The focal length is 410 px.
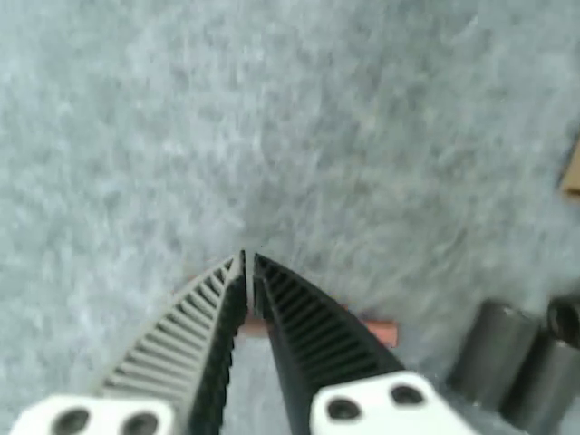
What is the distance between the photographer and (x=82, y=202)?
5.00 inches

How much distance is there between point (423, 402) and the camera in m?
0.074

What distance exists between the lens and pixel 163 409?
0.231 feet

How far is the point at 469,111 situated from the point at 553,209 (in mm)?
43

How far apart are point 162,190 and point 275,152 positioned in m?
0.037

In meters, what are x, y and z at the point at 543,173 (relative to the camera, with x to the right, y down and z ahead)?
(0.083, -0.015, 0.133)

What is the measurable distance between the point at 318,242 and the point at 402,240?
2.7 cm

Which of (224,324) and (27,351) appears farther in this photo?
(27,351)

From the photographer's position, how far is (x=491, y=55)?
5.06 inches

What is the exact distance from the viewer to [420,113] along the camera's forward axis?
5.08 inches

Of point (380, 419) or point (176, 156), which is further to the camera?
point (176, 156)

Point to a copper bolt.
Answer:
[379, 332]

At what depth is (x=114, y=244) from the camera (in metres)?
0.129

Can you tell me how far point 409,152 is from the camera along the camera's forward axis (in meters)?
0.130

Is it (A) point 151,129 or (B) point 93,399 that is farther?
(A) point 151,129

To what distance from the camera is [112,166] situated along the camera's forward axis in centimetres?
12.6

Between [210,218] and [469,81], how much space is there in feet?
0.303

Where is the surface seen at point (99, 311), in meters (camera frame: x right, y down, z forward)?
(-0.060, 0.029, 0.131)
